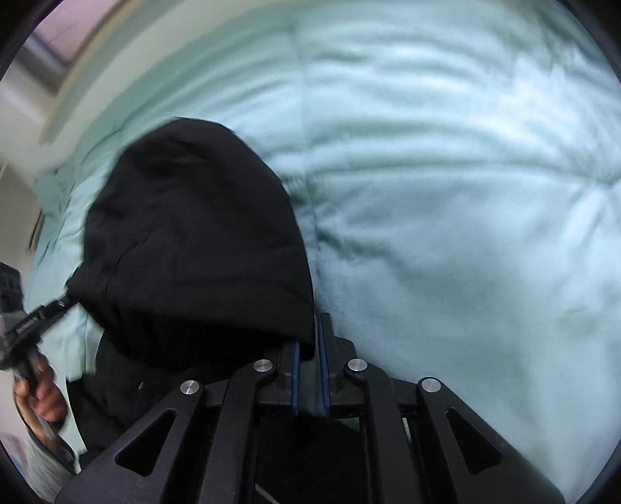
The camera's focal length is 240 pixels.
1. How far away from the viewer does the point at (229,315) sit, in centimetres? Number only.
10.4
2. How far does the point at (341,377) lie from the point of view of this shot, in centimetres? Number only.
7.5
3. What depth would a depth sensor at the camera report for the point at (445,179), in centimetres? Number only.
13.7
4. depth of the point at (396,209)
(Unit: centimetres) Number only.
15.1
5. what depth is the point at (367,100) at
(Unit: centimetres) Number only.
15.3
6. How far from the camera would you say the point at (151,363) is, in centimetres? Number only.
12.5
7. How much distance separates the camera from the point at (386,339), in centimetres? Number only.
14.9
8. In three-dimensional space, how far apart are the point at (445,179) and the point at (396,209), in centimetres? Number only.
4.2
